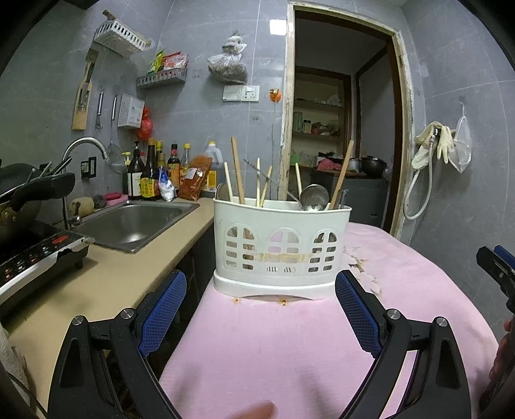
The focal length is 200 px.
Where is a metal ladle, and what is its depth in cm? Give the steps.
Pixel: (314, 197)
Edges: (299, 197), (329, 197)
Size in the image = 329 - 299 = 30 px
Real size ≈ 4.4 cm
Distance = focal length × real size / size in the image = 200 × 4.4 / 30 = 29.3 cm
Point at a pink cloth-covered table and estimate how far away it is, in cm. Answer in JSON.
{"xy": [290, 348], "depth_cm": 17.2}
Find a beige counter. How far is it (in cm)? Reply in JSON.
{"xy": [106, 277], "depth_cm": 23.7}
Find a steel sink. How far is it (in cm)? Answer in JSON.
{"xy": [135, 222], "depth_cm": 69.5}
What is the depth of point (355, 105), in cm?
174.9
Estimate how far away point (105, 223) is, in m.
0.547
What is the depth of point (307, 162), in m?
2.096
